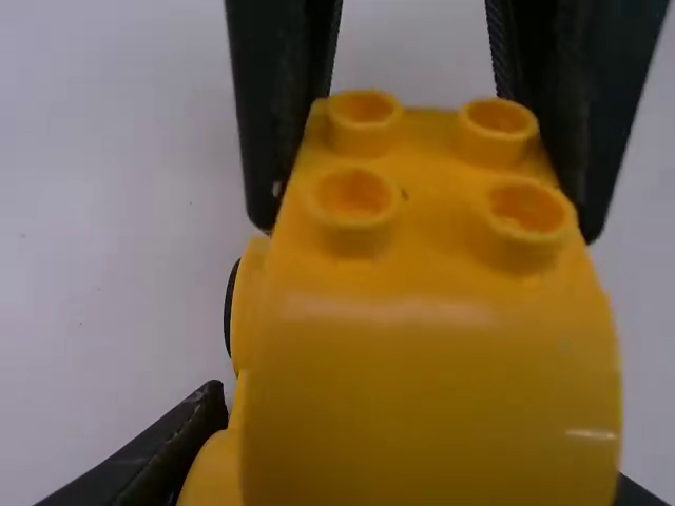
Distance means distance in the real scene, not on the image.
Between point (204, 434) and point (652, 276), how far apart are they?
5.13 inches

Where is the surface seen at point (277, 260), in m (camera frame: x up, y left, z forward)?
(0.000, 0.007, 0.042)

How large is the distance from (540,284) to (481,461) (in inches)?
0.70

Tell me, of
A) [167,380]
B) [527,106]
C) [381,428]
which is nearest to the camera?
[381,428]

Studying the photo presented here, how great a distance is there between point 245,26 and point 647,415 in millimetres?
119

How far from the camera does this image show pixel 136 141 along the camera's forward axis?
0.150 metres

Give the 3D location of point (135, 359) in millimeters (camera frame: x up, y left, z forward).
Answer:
(-26, 54, 104)

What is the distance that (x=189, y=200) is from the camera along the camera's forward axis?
5.31 inches

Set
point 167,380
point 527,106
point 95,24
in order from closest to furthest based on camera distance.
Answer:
point 527,106 < point 167,380 < point 95,24

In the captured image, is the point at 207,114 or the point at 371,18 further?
the point at 371,18

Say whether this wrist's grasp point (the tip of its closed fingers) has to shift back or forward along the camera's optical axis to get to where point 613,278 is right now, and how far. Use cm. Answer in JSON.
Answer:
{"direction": "forward", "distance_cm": 2.7}

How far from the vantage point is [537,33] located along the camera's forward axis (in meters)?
0.066

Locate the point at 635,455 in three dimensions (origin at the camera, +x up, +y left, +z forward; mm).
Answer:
(-46, -67, 95)

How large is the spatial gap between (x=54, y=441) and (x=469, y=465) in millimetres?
98

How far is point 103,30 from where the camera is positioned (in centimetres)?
19.4

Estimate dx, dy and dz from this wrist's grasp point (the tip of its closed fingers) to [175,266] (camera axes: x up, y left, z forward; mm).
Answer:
(32, 51, 26)

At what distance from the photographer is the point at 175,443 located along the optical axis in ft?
0.215

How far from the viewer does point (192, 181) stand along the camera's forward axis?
0.458ft

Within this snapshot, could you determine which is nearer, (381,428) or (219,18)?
(381,428)

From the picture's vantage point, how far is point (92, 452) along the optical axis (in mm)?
92

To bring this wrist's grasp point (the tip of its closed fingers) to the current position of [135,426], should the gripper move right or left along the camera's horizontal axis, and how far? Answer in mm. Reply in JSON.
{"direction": "left", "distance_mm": 50}

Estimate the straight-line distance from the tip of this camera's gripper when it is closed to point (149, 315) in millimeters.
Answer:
59

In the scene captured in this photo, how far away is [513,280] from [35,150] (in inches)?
6.74

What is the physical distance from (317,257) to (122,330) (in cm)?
9.0

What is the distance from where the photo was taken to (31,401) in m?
0.098

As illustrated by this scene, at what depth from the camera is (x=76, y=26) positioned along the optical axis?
195mm

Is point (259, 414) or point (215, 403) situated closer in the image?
point (259, 414)
